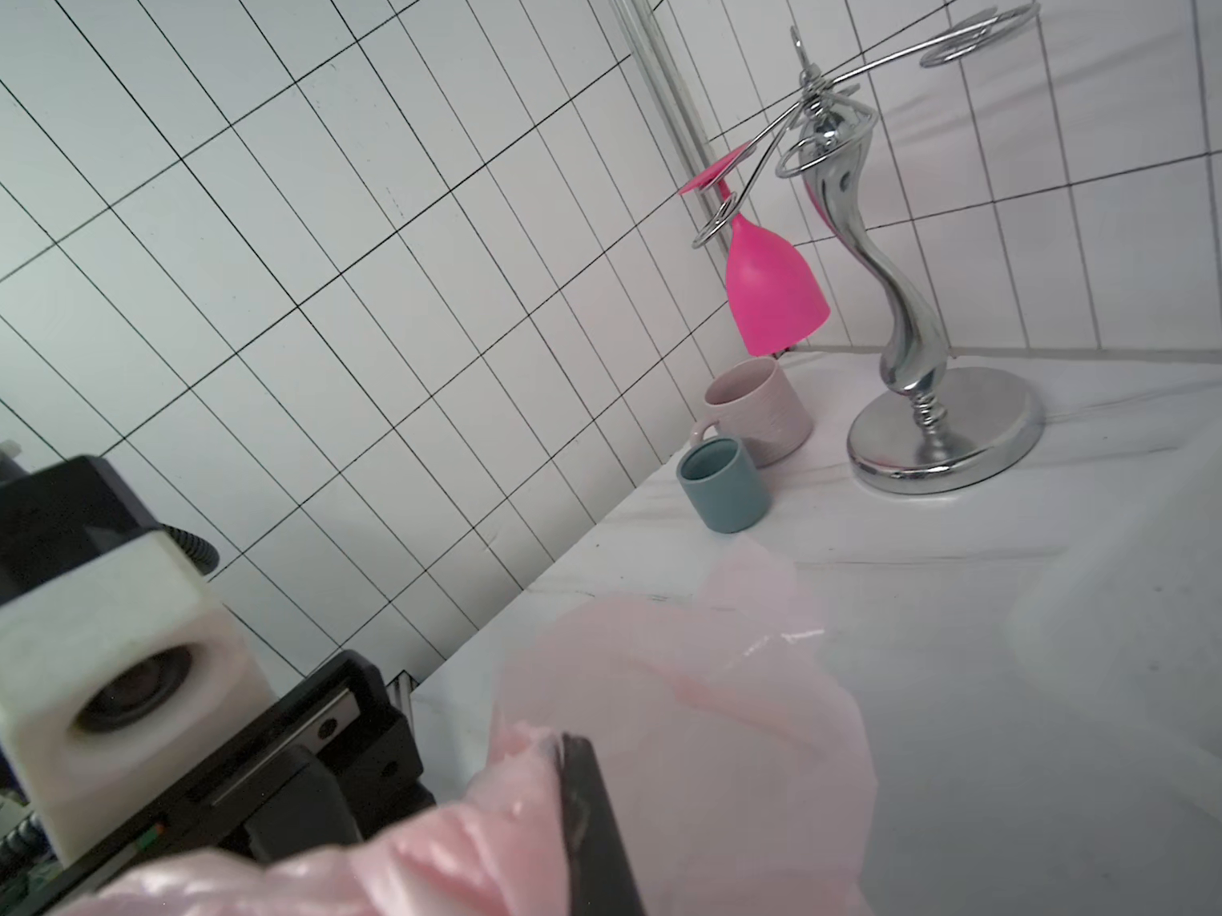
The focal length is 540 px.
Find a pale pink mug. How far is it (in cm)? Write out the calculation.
Position in the image: (755, 410)
Edge pixels: (718, 376), (770, 463)
Span in the image = √((770 - 718)² + (463 - 376)²) = 101 px
Real span ≈ 12.1 cm
Distance = focal length · real span / span in the image = 540 · 12.1 / 101 = 64.7 cm
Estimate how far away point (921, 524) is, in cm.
44.3
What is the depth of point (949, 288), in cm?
57.1
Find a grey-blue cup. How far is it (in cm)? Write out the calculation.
Position in the image: (718, 477)
Edge pixels: (702, 443), (744, 528)
Span in the image = √((744 - 702)² + (528 - 443)²) = 95 px
Real span ≈ 9.6 cm
Distance = focal length · real span / span in the image = 540 · 9.6 / 95 = 54.6 cm
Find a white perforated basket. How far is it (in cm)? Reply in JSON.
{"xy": [1183, 627], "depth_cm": 29.3}
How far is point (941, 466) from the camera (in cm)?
45.2
